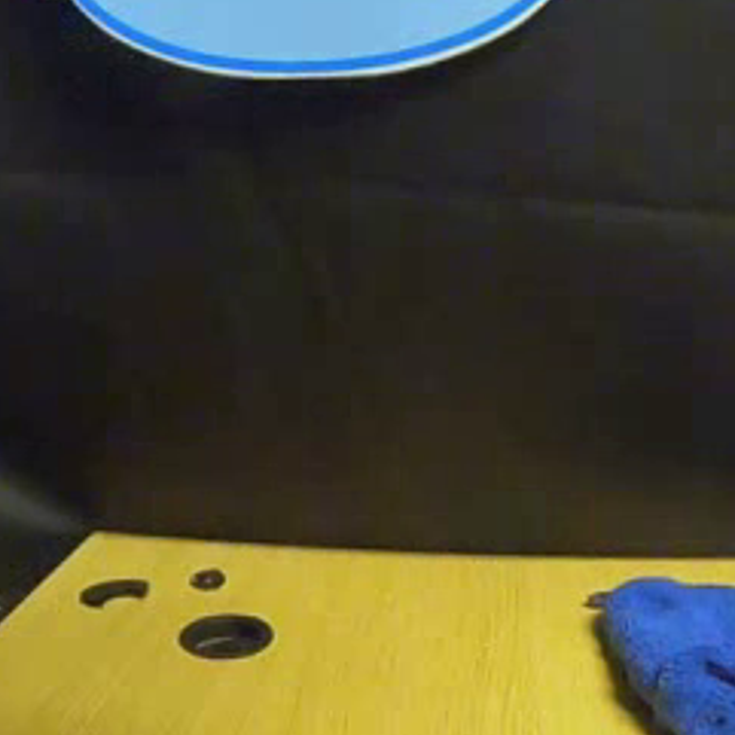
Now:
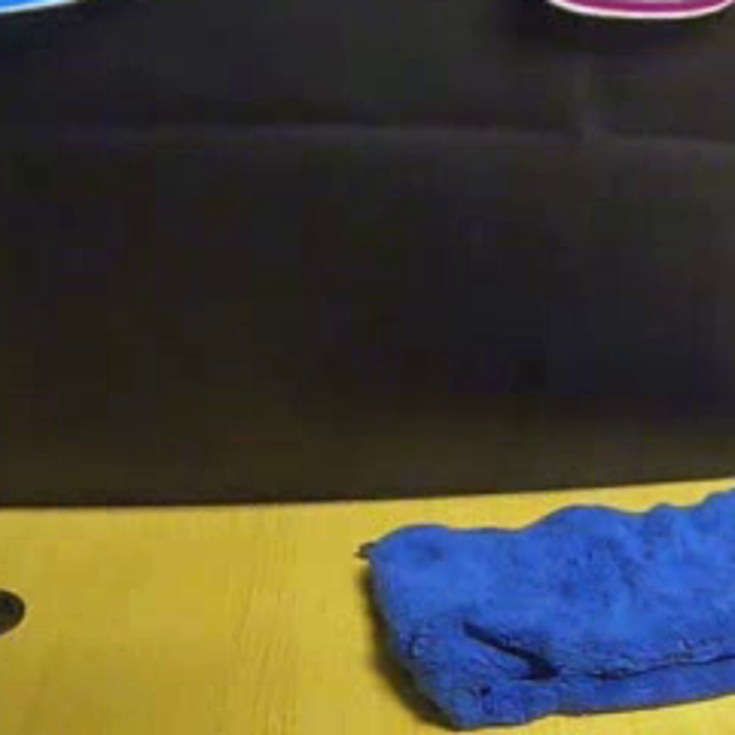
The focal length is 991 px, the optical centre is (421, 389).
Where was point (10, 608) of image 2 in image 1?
[257, 631]
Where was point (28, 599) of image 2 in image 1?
[275, 624]
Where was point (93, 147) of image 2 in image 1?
[391, 208]
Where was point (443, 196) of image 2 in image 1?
[705, 275]
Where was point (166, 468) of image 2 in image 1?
[415, 512]
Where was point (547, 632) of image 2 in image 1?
out of view
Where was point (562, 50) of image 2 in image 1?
out of view
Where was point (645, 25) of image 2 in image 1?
out of view
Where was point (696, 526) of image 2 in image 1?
out of view
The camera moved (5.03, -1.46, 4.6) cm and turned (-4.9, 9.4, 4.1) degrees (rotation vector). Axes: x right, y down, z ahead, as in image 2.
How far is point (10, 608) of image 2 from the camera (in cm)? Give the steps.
Same point in image 1: (257, 631)
Lens distortion: too large to triangulate
Depth by eye ≈ 49.5 cm
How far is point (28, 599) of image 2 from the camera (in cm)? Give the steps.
Same point in image 1: (275, 624)
Lens distortion: too large to triangulate
Depth by eye ≈ 50.6 cm
